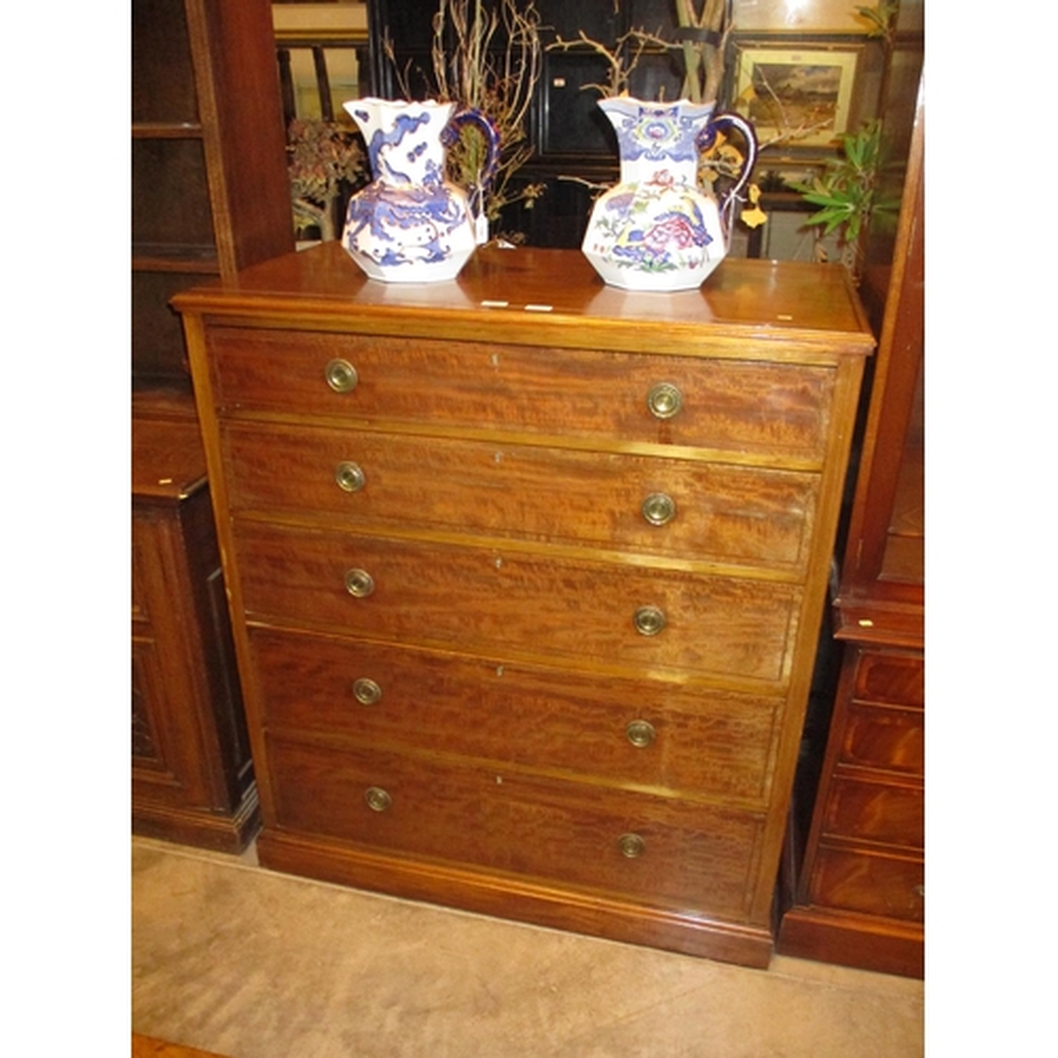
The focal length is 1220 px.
longest extent of the floral ceramic jug near 663,197	0.29 meters
approx. length of the top drawer near 527,388	0.94 meters
